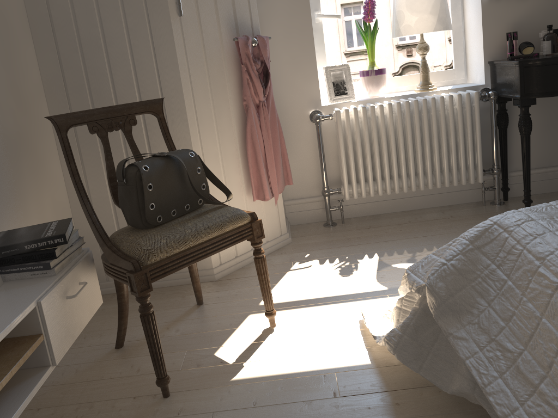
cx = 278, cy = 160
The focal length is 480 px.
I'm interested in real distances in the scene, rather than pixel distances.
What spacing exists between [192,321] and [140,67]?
110 centimetres

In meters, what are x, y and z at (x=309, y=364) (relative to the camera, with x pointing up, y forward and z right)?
(-0.66, 1.56, 0.10)

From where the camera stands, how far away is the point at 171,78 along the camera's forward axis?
2.12 meters

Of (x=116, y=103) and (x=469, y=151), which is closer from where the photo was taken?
(x=116, y=103)

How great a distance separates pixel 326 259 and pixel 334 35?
55.2 inches

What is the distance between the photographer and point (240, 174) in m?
2.39

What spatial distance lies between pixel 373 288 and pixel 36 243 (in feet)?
4.23

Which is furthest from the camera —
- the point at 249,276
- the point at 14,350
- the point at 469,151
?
the point at 469,151

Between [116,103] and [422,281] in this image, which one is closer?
[422,281]

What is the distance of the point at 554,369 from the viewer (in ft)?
2.96

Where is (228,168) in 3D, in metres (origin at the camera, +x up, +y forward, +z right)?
(-0.04, 2.33, -0.25)

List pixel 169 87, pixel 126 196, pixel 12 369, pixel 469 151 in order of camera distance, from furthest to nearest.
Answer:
pixel 469 151 → pixel 169 87 → pixel 126 196 → pixel 12 369

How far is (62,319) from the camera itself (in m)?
1.37

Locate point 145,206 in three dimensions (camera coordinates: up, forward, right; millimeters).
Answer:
(-147, 1553, -432)

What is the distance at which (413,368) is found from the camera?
129 centimetres

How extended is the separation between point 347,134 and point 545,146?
1.21m

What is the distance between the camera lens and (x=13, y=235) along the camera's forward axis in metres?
1.50

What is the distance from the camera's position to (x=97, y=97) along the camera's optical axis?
7.00ft

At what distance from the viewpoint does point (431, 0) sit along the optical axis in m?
2.62

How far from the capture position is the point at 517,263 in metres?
1.12

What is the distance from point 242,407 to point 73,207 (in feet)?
4.22

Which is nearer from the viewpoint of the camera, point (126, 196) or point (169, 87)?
point (126, 196)

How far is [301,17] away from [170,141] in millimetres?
1174
